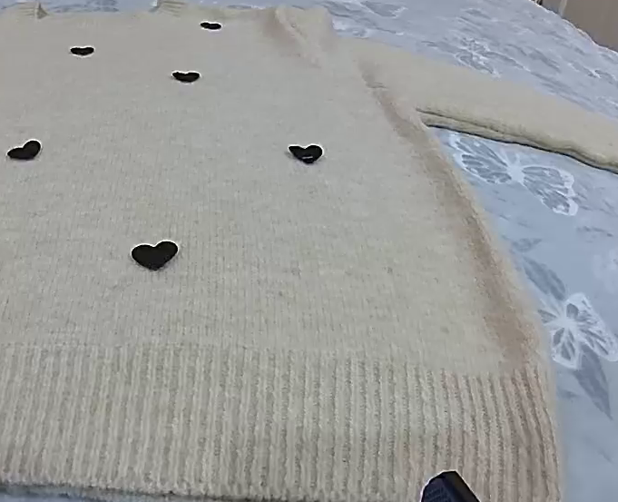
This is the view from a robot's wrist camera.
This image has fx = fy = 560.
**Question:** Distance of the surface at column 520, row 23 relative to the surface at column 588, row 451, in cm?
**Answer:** Roughly 94.3 centimetres.

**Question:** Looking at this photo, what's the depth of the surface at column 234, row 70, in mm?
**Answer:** Roughly 428 millimetres.

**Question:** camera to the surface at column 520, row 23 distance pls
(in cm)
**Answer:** Roughly 95.3 centimetres.

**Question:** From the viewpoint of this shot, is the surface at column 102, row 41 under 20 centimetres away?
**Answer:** Nope.

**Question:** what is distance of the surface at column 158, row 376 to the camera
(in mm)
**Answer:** Roughly 195 millimetres.

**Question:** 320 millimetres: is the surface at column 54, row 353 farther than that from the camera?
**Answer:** Nope.

